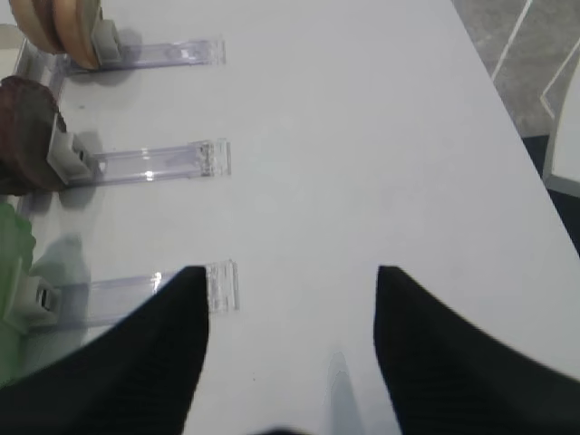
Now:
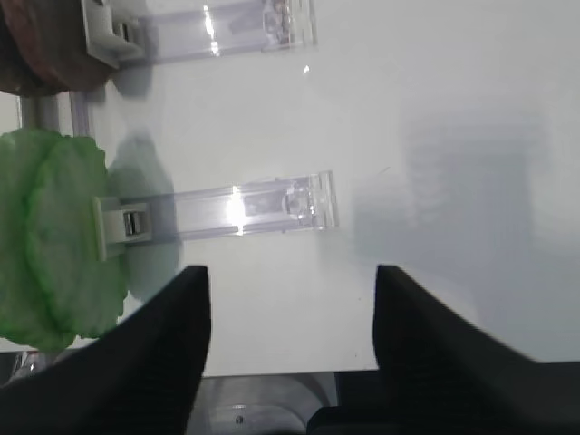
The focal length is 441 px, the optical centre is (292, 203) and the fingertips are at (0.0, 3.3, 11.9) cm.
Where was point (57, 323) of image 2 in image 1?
out of view
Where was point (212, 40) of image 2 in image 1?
[149, 170]
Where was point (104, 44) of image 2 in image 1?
[62, 162]
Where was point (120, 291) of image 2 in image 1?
[11, 373]
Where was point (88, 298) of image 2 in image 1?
out of view
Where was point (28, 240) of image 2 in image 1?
out of view
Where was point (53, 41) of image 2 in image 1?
[24, 137]
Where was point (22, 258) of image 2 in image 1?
out of view
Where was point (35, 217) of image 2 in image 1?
out of view
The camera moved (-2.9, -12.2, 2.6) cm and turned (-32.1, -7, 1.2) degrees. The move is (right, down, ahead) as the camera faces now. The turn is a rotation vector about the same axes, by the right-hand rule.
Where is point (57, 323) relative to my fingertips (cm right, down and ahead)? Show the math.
In image 1: out of view, so can't triangulate
Depth by eye ≈ 21.9 cm
Right of the camera ≈ -11.5 cm
Down from the camera ≈ 5.9 cm
Offset = (right, down, depth) - fingertips = (-11.5, 5.9, 21.9) - (0.0, 3.3, 11.9) = (-11.5, 2.6, 10.0) cm
Between the fingers? no
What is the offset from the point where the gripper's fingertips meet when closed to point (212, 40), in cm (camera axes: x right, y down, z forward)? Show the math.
In image 1: (149, 170)
Lens distortion: small
Corrected for the turn = (149, 170) rotated by (32.1, 7, -1.2) degrees = (179, -112)
Disparity in y = -112 - 40 = -152 px
Pixels from centre = -112 - 203 = -315 px
Depth = (focal length × move down - pixels from centre × move ahead) / disparity = (441 × (-12.2) - (-315) × 2.6) / (-152) = (-5380.2 - (-819)) / (-152) = -4561.2 / (-152) = 30.0 cm
Right of the camera = (x - centre x) × depth / focal length = (212 - 292) × 30.0 / 441 = -5.4 cm
Down from the camera = (y - centre y) × depth / focal length = (40 - 203) × 30.0 / 441 = -11.1 cm
Offset = (right, down, depth) - fingertips = (-5.4, -11.1, 30.0) - (0.0, 3.3, 11.9) = (-5.4, -14.4, 18.1) cm
Between the fingers? no
